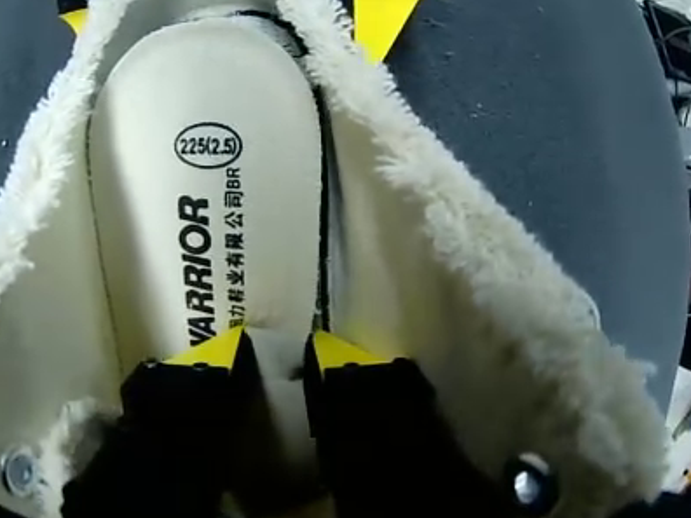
Operator: Tell me how far into the scene the insole at (189, 190) sits, measured from the camera. (Unit: centimeters) Just the number.
Robot: 8.2
Operator: Tell me how far into the scene the point at (103, 51) sits, measured from the camera. (Unit: centimeters) Just the number.
Robot: 6.1
Operator: Tell me how far into the scene the point at (56, 16) sits, measured from the camera. (Unit: centimeters) Just the number.
Robot: 9.5
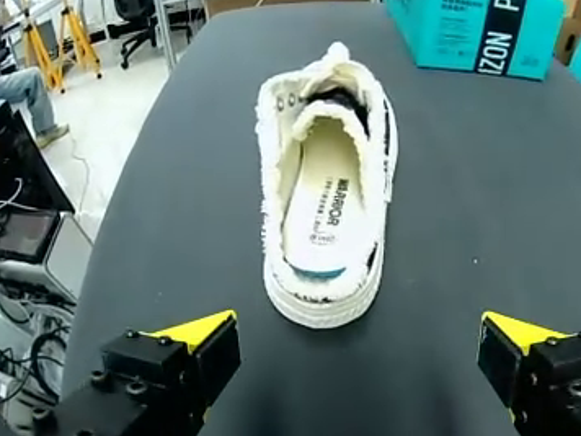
Operator: Tell me how far into the scene the box at (477, 10) sits, measured from the camera. (Unit: centimeters) Just the number.
Robot: 34.4
Operator: Tell me how far into the scene the point at (75, 286) sits, measured from the camera. (Unit: centimeters) Just the number.
Robot: 95.6
Operator: Tell me how far into the scene the point at (387, 219) sits, measured from the camera. (Unit: centimeters) Just the number.
Robot: 26.5
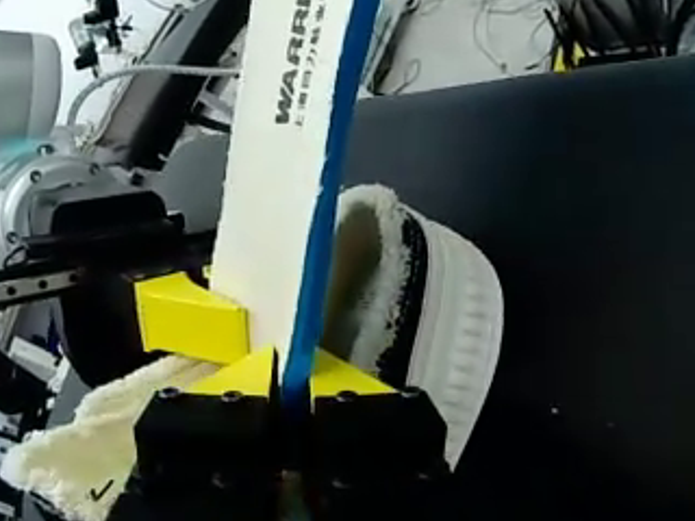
Operator: Tell me how far into the scene the insole at (302, 44) sits, measured from the camera. (Unit: centimeters) Just the number.
Robot: 9.8
Operator: Tell me how far into the scene the point at (29, 420) sits, measured from the camera. (Unit: centimeters) Just the number.
Robot: 260.7
Operator: Tell me how far into the scene the point at (487, 239) sits, measured from the camera. (Unit: centimeters) Just the number.
Robot: 17.0
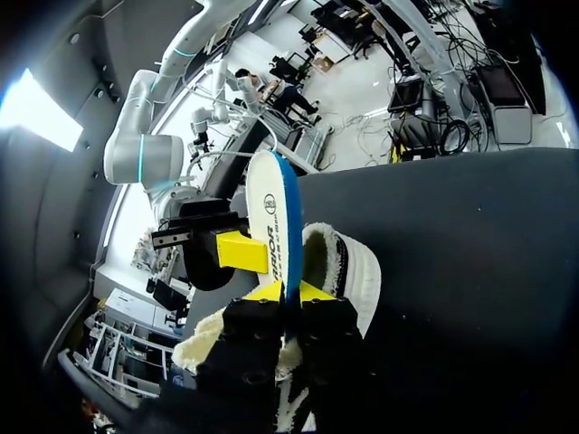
Operator: Tell me how far into the scene the point at (264, 140) sits, measured from the camera. (Unit: centimeters) Just the number.
Robot: 137.5
Operator: Tell me how far into the scene the insole at (269, 212) sits, measured from the camera. (Unit: centimeters) Just the number.
Robot: 12.2
Operator: Tell me how far into the scene the point at (271, 102) sits, measured from the camera. (Unit: centimeters) Just the number.
Robot: 225.9
